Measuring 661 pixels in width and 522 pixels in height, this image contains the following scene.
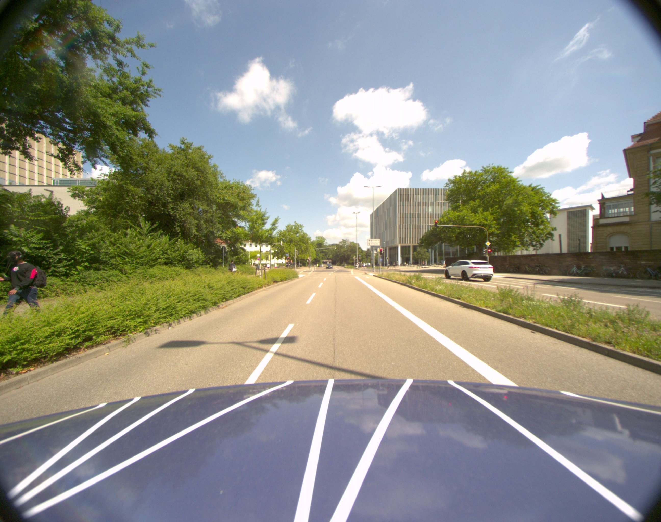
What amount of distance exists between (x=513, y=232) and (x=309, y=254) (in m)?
54.5

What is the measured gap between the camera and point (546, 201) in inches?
1149

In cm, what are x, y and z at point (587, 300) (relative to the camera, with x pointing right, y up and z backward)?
(1079, -155, -981)

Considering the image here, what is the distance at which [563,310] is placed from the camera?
19.5ft

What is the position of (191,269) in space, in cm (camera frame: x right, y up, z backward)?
(-1164, -45, -1920)

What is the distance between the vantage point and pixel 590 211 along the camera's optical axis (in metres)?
48.9

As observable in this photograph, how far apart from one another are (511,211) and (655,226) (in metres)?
14.9

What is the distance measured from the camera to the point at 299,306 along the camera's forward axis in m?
8.92

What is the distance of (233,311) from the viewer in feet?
27.3

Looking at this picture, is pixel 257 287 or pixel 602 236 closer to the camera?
pixel 257 287

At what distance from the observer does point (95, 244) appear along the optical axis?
1016cm

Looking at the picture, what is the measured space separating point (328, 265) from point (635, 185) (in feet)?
188

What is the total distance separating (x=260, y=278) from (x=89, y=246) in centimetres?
830

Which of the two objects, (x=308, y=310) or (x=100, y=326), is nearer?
(x=100, y=326)

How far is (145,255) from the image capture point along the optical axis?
13.5 m

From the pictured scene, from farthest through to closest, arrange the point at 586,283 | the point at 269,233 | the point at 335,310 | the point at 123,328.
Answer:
the point at 586,283
the point at 269,233
the point at 335,310
the point at 123,328

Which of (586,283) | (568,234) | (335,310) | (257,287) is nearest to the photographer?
(335,310)

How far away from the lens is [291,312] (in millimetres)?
7861

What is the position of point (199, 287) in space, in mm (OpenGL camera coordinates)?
(-4537, -826, -7964)

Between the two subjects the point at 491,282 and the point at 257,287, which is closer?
the point at 257,287

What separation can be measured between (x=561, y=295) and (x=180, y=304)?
16.0m

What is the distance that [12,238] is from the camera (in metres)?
7.28

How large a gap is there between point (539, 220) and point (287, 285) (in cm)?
3266
